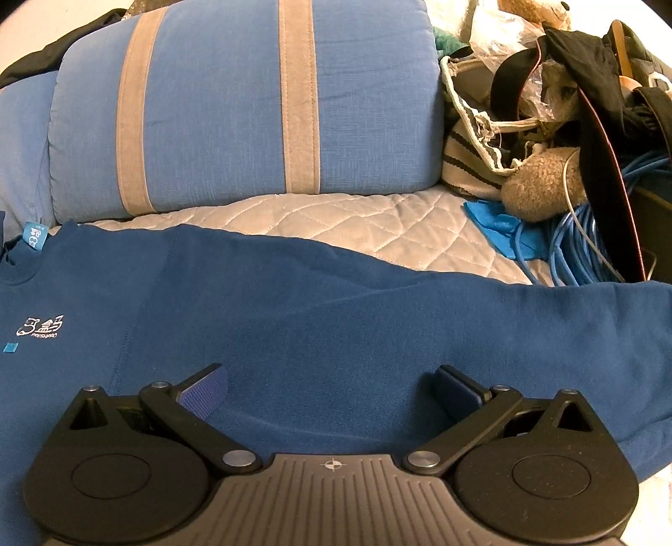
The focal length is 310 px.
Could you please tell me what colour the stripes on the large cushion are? The stripes on the large cushion are tan.
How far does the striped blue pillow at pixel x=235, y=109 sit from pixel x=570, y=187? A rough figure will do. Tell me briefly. 37 centimetres or so.
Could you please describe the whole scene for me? A piece of clothing with a small white printed design is spread out in front of a gripper, on top of a pale quilted surface. Behind it lies a big padded cushion with stripes. On the right there is a cluttered pile that includes bags, a coiled cable and something fuzzy and brown.
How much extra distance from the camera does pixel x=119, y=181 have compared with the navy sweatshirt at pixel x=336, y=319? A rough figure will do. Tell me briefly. It's 15 centimetres deeper.
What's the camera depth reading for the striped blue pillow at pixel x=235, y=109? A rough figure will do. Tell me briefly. Close to 31 centimetres.
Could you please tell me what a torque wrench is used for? A torque wrench is used to tighten bolts or nuts to a specific torque.
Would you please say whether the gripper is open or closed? The gripper is open, with a wide gap between its two fingers.
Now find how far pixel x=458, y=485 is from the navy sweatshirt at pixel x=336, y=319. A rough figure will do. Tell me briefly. That's roughly 13 centimetres.
